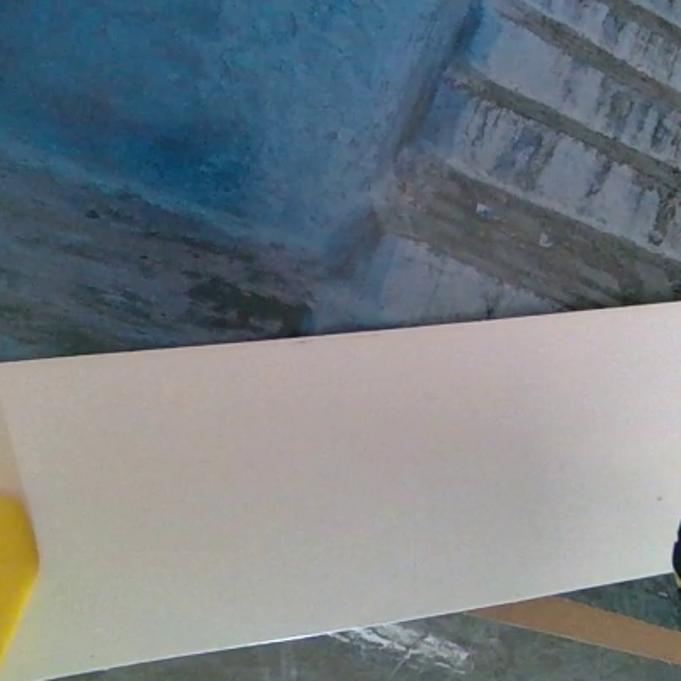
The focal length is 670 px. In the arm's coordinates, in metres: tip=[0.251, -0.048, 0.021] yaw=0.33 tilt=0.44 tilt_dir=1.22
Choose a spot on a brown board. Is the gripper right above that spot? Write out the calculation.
Brown board: pixel (583, 624)
Going straight down, the gripper lands at: (328, 510)
Error right in the picture ≈ 0.048 m
Error up in the picture ≈ -0.029 m
Picture right, in the arm's axes = (cos(yaw), sin(yaw)) = (cos(0.33), sin(0.33)) = (0.946, 0.324)
Picture up, in the arm's axes = (-sin(yaw), cos(yaw)) = (-0.324, 0.946)
Move = error right × picture right + error up × picture up = 0.048 × (0.946, 0.324) + (-0.029) × (-0.324, 0.946) = (0.055, -0.012) m
Target = tip + move = (0.251, -0.048) + (0.055, -0.012) = (0.306, -0.060) m
Length of the move = √(0.055² + (-0.012)²) = 0.056 m
Lined up (within 0.02 m)? 0.056 ≥ 0.02, so no
